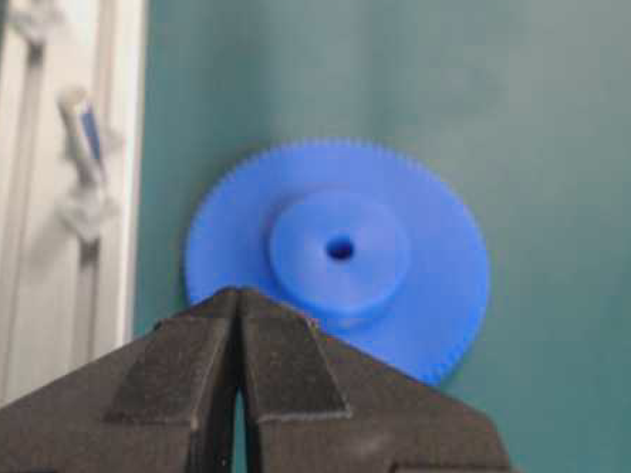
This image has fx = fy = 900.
- 3D distance between the point at [12, 202] and the point at [323, 392]: 30.4 centimetres.
- the point at [630, 358] z distance from camera: 39.8 centimetres.
- range to the point at [97, 338]: 36.5 centimetres.
